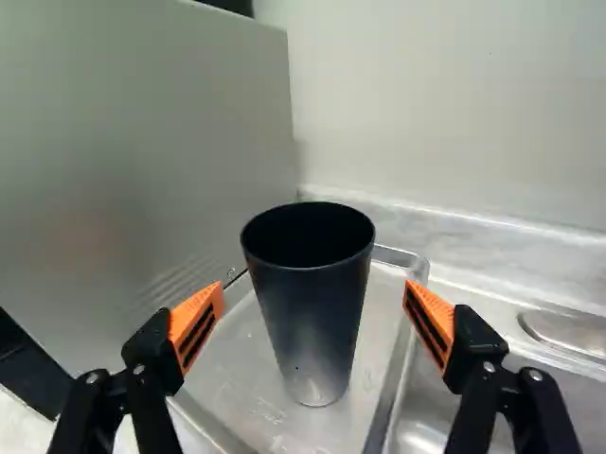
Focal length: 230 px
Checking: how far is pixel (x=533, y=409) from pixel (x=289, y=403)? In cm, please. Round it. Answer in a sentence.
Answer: Pixel (x=289, y=403) lies at a distance from pixel (x=533, y=409) of about 19 cm.
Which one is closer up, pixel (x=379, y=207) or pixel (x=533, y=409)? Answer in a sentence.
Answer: Looking at pixel (x=379, y=207) and pixel (x=533, y=409), the camera sits closer to pixel (x=533, y=409).
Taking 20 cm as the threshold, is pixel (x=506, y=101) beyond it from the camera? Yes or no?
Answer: yes
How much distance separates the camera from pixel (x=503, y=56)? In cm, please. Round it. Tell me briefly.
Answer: The camera sees pixel (x=503, y=56) at a depth of 25 cm.
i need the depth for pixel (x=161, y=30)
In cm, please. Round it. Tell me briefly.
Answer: The distance between the lens and pixel (x=161, y=30) is 17 cm.
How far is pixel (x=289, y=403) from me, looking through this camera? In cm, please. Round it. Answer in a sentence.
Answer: The distance between the camera and pixel (x=289, y=403) comes out to 21 cm.
